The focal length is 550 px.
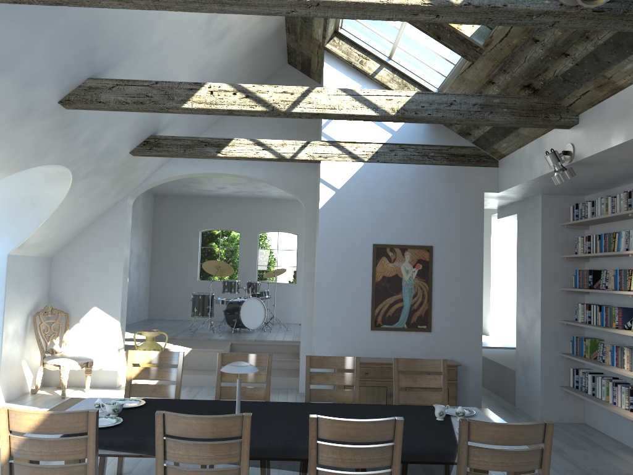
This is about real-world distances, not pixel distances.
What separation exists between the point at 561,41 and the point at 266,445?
353 cm

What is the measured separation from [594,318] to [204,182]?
294 inches

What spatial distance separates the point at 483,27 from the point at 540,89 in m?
0.74

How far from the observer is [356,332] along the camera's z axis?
6.63 metres

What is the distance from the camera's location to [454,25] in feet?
15.6

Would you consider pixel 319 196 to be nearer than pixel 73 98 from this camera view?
No

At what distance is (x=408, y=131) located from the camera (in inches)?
268

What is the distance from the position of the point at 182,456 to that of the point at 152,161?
5514mm

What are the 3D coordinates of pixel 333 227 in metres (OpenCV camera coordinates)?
(0.21, -0.12, 6.70)

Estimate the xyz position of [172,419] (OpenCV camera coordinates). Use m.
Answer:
(-0.69, 0.88, 2.65)

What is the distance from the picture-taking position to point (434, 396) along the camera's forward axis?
15.2ft

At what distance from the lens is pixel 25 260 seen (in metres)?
7.07

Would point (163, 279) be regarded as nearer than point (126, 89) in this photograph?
No

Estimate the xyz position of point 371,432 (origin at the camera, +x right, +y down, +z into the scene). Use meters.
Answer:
(0.27, 0.95, 2.66)

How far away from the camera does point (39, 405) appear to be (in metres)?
6.64

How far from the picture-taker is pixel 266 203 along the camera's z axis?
43.2 feet

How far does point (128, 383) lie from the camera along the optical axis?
4545mm

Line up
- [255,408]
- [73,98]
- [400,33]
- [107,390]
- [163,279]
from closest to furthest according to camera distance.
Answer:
[255,408], [73,98], [400,33], [107,390], [163,279]

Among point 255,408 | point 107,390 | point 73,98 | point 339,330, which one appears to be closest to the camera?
point 255,408

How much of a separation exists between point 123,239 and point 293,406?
488 cm

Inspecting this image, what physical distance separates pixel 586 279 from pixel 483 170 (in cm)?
175

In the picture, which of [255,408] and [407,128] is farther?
[407,128]

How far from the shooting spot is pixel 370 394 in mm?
6246
